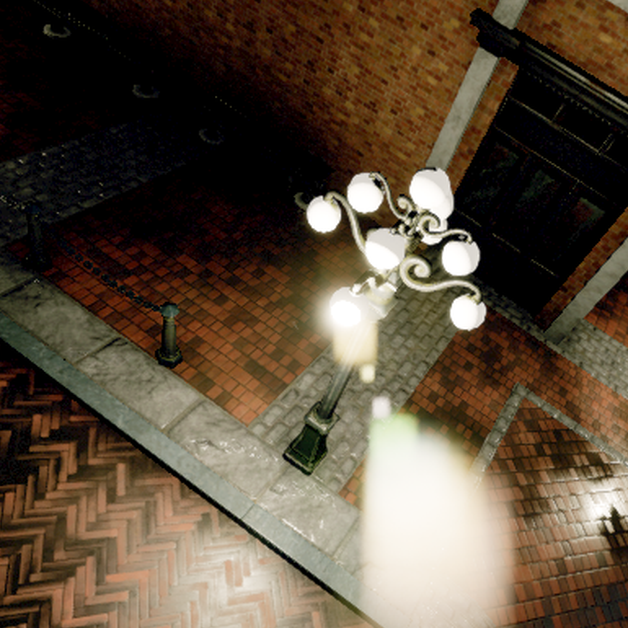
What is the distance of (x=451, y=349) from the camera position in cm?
763

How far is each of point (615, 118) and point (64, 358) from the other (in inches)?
279

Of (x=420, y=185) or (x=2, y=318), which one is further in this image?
(x=2, y=318)

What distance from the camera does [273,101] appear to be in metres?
9.36

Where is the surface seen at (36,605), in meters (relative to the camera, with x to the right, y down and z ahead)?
(-2.37, 2.54, 4.47)

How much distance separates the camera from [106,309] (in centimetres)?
668

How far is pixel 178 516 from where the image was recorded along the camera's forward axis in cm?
524

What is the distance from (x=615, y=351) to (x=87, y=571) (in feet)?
27.7

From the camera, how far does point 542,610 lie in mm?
5202

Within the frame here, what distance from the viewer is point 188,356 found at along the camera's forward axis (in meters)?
6.47

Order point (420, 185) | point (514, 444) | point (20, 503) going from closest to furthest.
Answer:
1. point (420, 185)
2. point (20, 503)
3. point (514, 444)

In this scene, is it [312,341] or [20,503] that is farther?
[312,341]

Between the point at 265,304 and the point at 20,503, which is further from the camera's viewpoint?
the point at 265,304

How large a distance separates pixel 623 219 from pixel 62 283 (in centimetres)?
729

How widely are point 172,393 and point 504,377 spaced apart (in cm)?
468

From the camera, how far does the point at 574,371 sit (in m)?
7.99

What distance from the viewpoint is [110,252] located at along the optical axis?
733 cm

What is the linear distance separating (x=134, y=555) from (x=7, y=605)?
3.36 ft

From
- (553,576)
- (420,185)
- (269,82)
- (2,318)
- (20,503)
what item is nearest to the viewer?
(420,185)

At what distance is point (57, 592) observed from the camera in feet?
15.0

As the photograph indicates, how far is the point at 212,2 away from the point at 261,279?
15.1 ft

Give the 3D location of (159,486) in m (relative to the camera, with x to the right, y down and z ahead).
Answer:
(-1.58, 1.82, 5.41)

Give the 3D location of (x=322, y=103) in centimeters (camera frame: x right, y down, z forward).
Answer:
(19, -322, 882)
